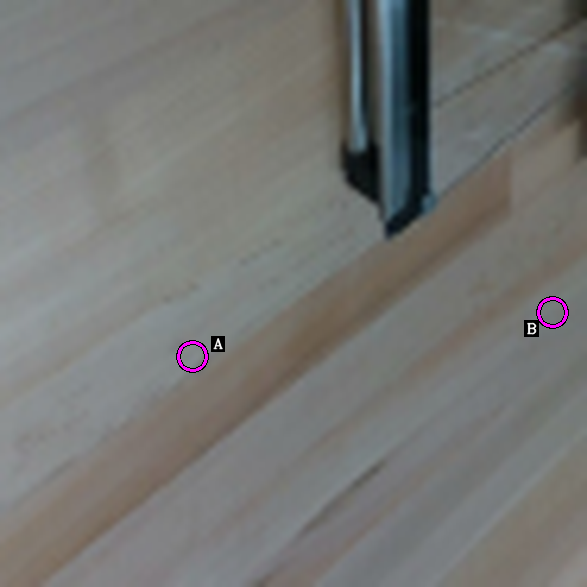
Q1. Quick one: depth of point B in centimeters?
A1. 54.2 cm

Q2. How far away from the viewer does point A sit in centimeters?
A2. 37.4 cm

